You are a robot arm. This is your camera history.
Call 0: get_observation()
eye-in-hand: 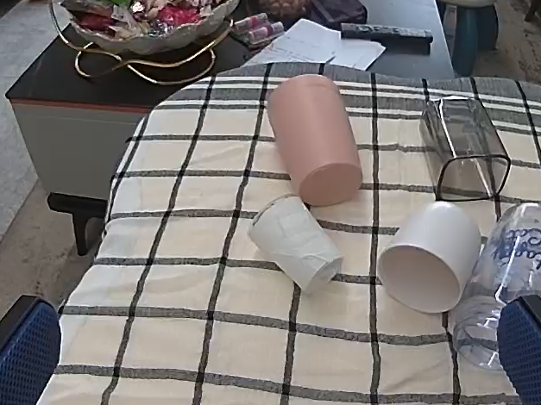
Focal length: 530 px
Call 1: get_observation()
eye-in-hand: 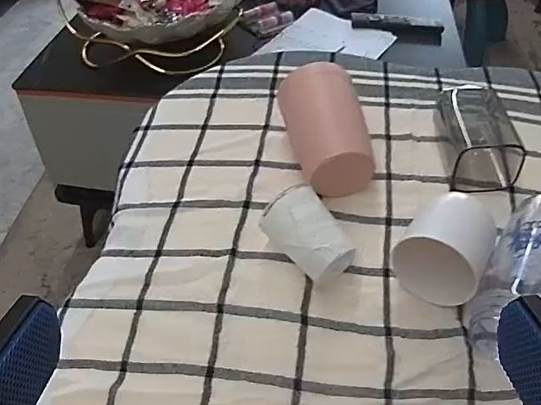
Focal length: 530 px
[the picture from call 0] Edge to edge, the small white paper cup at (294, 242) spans 4.5 centimeters.
